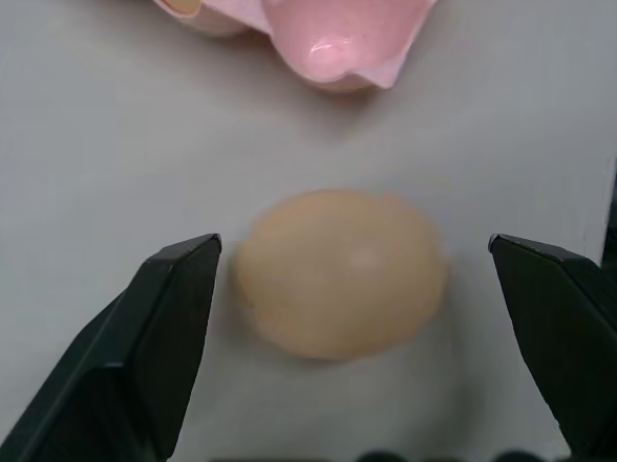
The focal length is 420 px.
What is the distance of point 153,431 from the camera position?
65mm

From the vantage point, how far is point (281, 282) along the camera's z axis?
0.312 ft

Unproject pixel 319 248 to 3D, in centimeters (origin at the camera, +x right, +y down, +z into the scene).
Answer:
(0.3, 0.4, 9.6)

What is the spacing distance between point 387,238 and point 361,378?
34 millimetres

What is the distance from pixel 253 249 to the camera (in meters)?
0.100

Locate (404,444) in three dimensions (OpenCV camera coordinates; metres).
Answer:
(0.023, 0.051, 0.098)

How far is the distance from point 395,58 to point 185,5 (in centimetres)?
6.1

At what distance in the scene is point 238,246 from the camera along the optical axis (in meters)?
0.104

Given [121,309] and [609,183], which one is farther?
[609,183]

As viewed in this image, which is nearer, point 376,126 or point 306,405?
point 306,405

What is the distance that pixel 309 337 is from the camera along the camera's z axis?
9.5cm

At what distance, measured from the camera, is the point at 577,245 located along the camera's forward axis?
0.415 feet

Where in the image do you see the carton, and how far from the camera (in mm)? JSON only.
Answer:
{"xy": [347, 37], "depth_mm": 139}

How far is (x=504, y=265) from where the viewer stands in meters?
0.093

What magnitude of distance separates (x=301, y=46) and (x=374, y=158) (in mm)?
44

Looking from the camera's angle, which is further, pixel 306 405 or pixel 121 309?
pixel 306 405

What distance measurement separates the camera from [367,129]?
135 mm

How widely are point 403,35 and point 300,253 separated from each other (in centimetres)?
8.0
